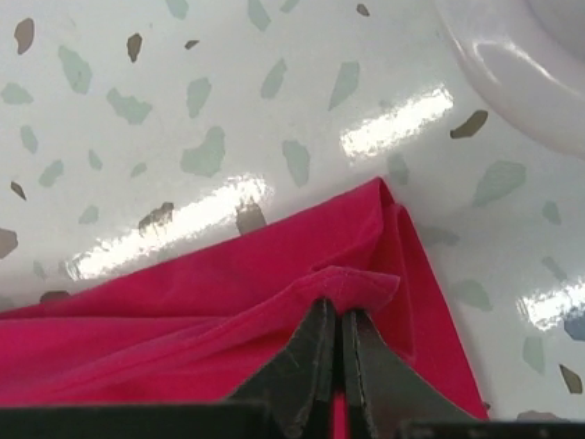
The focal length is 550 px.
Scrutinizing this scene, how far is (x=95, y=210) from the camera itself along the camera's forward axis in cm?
23.2

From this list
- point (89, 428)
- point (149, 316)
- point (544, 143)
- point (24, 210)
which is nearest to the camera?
point (89, 428)

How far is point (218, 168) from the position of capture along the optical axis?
21.3cm

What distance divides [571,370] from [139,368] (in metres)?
0.154

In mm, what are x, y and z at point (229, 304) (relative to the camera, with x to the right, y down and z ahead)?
(-23, 31, 202)

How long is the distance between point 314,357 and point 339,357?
0.013 meters

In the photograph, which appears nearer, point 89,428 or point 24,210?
point 89,428

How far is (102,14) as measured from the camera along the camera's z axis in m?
0.219

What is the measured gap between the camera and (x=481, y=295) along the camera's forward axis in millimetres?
190

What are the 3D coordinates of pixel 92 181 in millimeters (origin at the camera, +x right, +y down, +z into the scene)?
(-80, -15, 230)

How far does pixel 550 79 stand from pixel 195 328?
146 millimetres

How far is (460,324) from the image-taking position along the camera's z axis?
0.636 feet

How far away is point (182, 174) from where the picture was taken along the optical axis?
218 mm

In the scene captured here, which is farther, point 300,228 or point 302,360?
point 300,228

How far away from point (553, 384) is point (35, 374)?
0.638ft

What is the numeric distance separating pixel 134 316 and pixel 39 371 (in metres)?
0.041

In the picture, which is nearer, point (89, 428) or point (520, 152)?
point (89, 428)

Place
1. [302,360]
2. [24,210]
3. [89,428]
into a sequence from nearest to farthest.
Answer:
[89,428] → [302,360] → [24,210]

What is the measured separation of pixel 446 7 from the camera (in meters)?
0.181

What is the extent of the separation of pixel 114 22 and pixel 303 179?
0.094 meters

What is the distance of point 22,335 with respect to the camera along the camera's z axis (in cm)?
21.5

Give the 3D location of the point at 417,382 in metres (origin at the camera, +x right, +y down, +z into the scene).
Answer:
(0.020, 0.027, 0.086)

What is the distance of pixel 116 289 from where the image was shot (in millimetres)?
225
